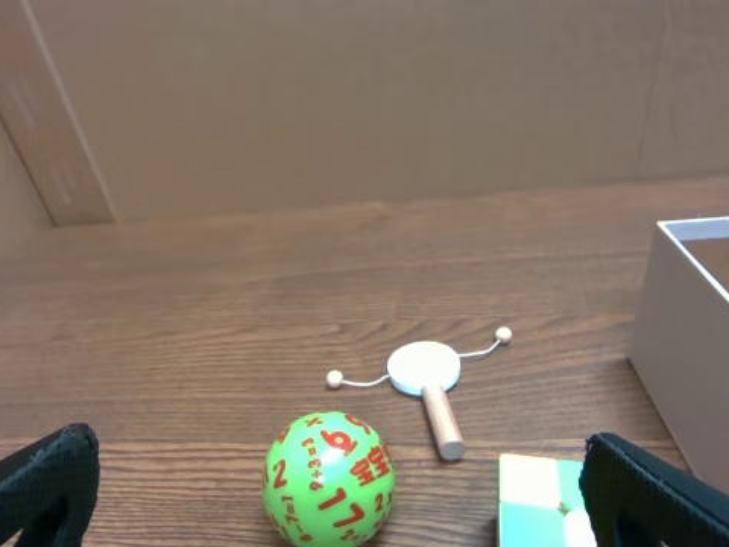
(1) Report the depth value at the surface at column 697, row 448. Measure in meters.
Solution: The surface at column 697, row 448 sits about 0.256 meters away.
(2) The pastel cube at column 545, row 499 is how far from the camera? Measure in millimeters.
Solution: The pastel cube at column 545, row 499 sits about 208 millimeters away.
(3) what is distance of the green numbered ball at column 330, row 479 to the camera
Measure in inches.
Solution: I'd estimate 8.5 inches.
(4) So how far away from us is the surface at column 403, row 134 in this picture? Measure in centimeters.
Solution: Roughly 56.8 centimeters.
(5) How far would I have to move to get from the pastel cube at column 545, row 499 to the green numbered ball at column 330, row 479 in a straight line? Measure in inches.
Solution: 3.6 inches
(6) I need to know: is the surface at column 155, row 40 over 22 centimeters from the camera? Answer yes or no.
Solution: yes
